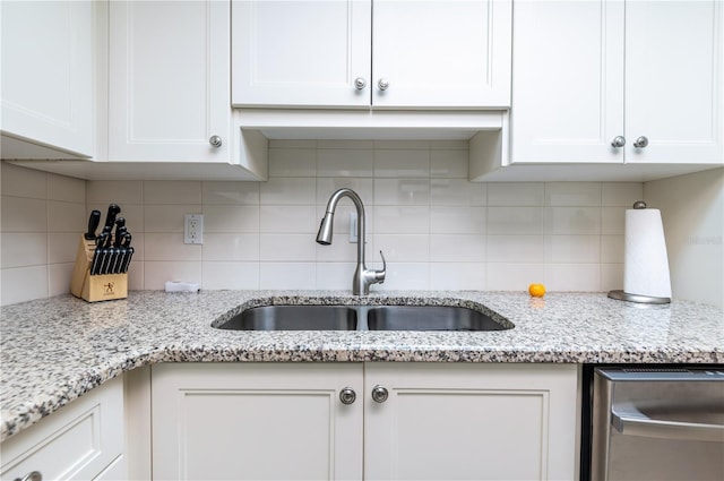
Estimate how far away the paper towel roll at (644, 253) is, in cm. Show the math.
Edges: (647, 208), (647, 296)
Physical span ~ 29.6 cm
Span in the image = 296 - 208 = 88 px
Focal length ~ 360 px
Distance = focal length * physical span / span in the image = 360 * 29.6 / 88 = 121.1 cm
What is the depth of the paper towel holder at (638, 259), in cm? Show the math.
Edges: (657, 209), (638, 303)
Physical span ~ 32.7 cm
Span in the image = sqrt((657 - 638)**2 + (303 - 209)**2) = 96 px
Distance = focal length * physical span / span in the image = 360 * 32.7 / 96 = 122.6 cm
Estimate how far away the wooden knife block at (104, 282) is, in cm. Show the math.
Edges: (92, 240), (92, 302)
Physical span ~ 20.8 cm
Span in the image = 302 - 240 = 62 px
Distance = focal length * physical span / span in the image = 360 * 20.8 / 62 = 120.8 cm
